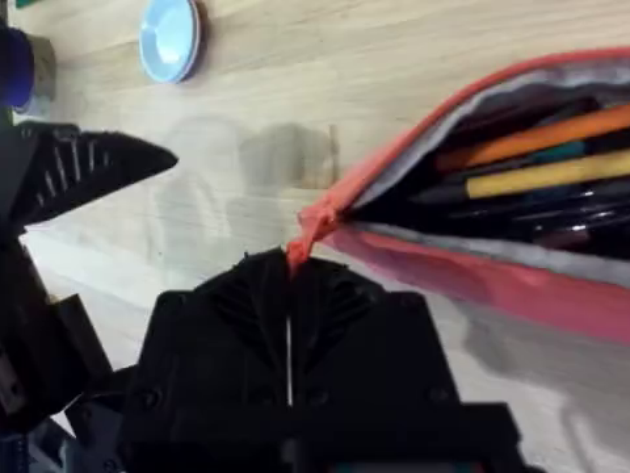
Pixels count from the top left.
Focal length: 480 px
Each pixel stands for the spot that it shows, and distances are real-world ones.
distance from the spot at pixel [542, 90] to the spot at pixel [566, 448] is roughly 7 in
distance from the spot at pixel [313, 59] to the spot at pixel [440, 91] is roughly 4 in
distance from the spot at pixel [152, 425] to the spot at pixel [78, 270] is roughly 22 in
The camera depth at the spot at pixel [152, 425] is 4 in.
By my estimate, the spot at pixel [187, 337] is 5 in from the camera.
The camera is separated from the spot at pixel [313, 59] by 13 in.
